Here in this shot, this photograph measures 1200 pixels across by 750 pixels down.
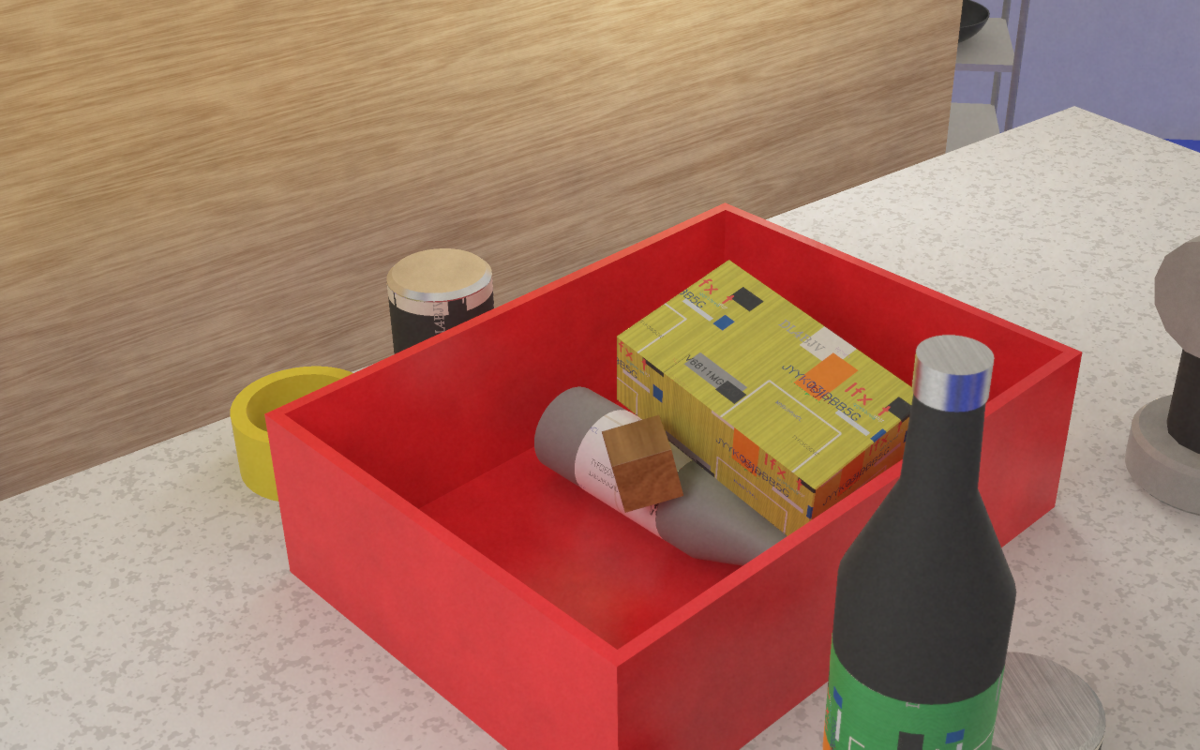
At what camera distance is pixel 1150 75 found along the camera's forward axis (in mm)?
3727

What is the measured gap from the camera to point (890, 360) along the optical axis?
1.05 meters

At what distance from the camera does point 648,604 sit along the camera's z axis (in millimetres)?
924

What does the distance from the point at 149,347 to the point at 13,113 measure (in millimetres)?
230

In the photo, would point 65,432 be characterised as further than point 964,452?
Yes

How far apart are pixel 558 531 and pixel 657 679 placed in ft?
0.84

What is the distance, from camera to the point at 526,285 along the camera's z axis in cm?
146.5

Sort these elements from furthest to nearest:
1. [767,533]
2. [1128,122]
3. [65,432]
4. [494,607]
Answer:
[1128,122], [65,432], [767,533], [494,607]

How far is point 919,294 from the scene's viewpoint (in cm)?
100.9

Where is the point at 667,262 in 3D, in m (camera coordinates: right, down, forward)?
(0.049, -0.081, 1.093)

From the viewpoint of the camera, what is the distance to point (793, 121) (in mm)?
1591

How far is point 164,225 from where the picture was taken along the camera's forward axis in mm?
1208

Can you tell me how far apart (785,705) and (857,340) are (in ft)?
1.03

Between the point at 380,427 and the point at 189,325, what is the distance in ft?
1.23

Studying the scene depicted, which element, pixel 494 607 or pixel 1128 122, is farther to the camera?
pixel 1128 122

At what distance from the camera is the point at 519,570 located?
0.95 meters

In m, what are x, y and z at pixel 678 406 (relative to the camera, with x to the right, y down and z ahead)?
(0.047, 0.019, 0.919)
